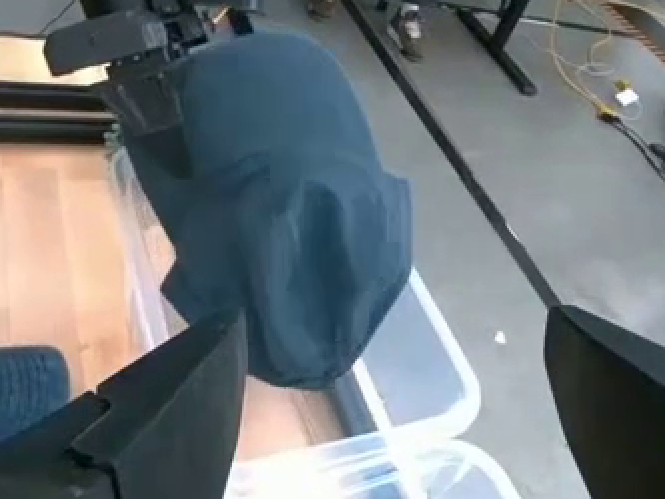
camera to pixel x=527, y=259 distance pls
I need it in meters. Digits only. 2.171
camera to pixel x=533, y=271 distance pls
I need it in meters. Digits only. 2.133
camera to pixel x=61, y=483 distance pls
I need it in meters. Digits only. 0.055
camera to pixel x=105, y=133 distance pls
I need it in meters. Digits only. 0.649
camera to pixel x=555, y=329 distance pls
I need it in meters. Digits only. 0.102
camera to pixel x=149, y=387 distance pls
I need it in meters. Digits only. 0.075
